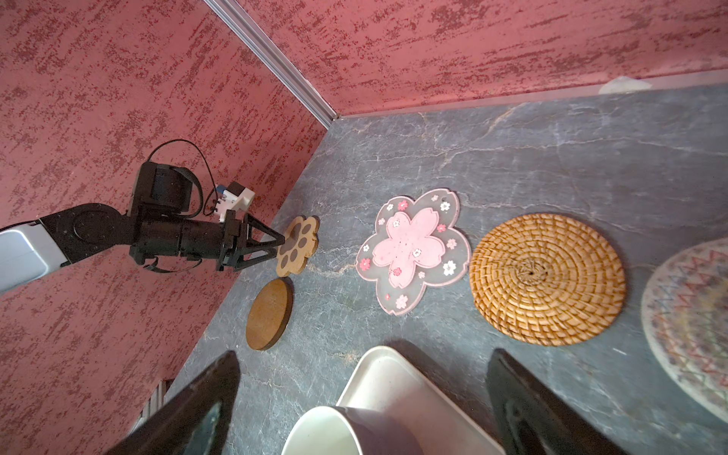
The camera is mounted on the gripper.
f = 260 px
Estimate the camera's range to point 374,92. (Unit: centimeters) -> approximately 51.6 centimeters
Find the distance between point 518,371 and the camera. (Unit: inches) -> approximately 3.1 inches
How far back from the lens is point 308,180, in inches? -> approximately 23.0 inches
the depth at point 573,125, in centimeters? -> approximately 25.6 centimeters
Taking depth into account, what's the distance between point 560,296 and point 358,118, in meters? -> approximately 0.481 meters
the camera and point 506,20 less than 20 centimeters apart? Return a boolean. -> false
